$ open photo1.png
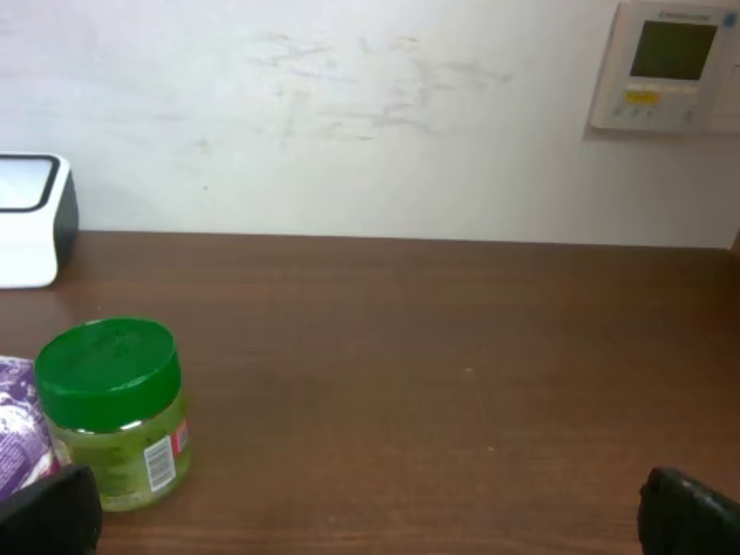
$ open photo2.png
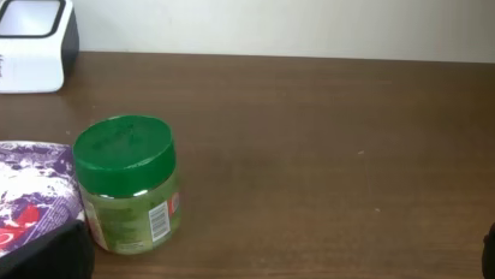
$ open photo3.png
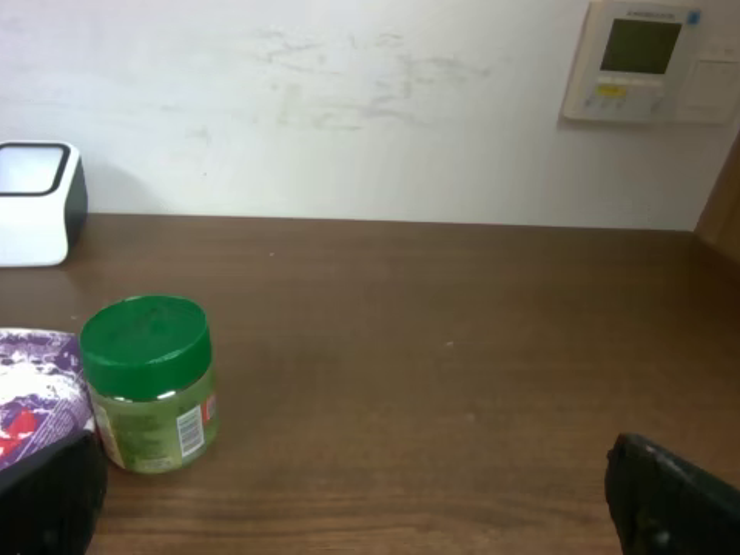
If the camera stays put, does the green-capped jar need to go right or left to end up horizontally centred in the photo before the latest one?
right
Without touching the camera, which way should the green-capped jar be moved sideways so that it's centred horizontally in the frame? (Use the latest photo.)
right
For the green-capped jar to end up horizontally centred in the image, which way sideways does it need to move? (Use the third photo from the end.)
right
